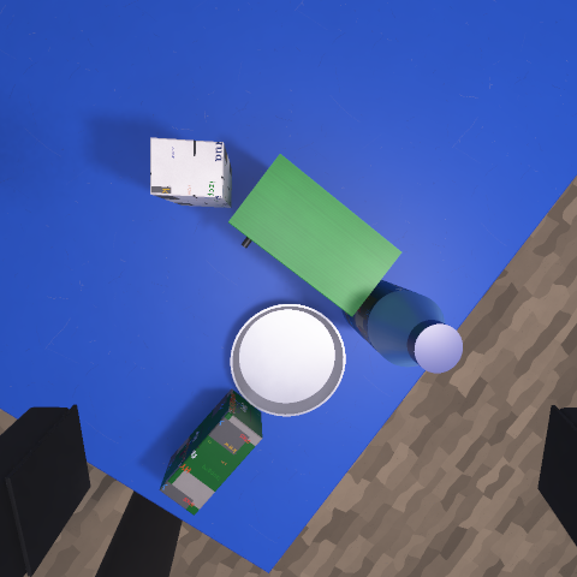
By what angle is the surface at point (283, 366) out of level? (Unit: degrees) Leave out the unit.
0
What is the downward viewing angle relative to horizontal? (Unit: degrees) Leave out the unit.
82
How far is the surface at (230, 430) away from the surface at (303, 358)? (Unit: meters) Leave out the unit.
0.097
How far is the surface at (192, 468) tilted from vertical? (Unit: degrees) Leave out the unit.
90
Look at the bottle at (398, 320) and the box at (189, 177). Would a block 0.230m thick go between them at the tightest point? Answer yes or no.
No.
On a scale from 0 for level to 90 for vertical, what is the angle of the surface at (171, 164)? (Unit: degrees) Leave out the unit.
0
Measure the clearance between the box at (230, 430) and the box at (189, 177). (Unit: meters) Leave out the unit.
0.167
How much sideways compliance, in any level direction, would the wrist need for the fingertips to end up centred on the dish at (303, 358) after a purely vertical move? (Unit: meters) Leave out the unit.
0.083
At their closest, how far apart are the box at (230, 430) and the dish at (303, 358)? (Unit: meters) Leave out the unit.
0.004
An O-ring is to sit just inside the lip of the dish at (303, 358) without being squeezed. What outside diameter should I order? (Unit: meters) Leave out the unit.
0.101
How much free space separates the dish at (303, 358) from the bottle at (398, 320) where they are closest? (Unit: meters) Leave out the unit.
0.012
